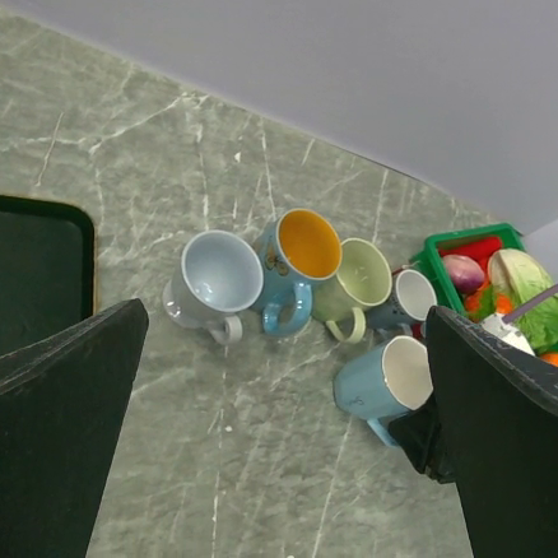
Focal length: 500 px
- Moving forward 18 centimeters along where it's aimed, does the hand stay short of the light blue mug located at (386,382)?
- no
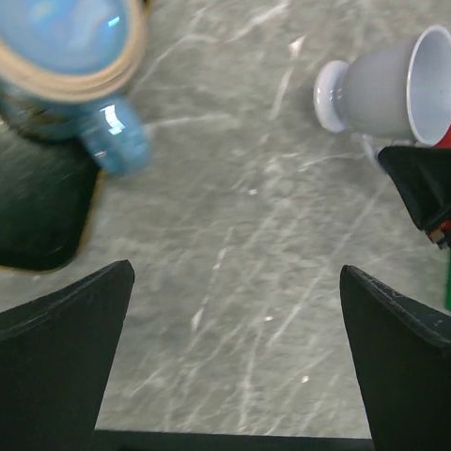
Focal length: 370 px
- Moving forward 12 centimeters along where it's aimed, does the hand stay short of the blue mug located at (54,56)?
- no
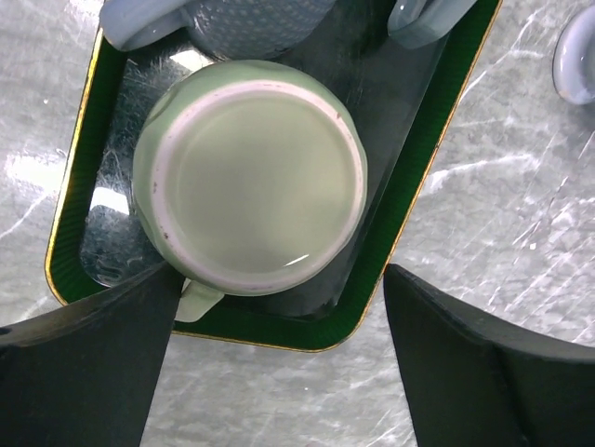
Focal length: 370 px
- Moving forward 30 centimeters along where it's aimed, does the hand stay short of the tray located at (414,113)?
- no
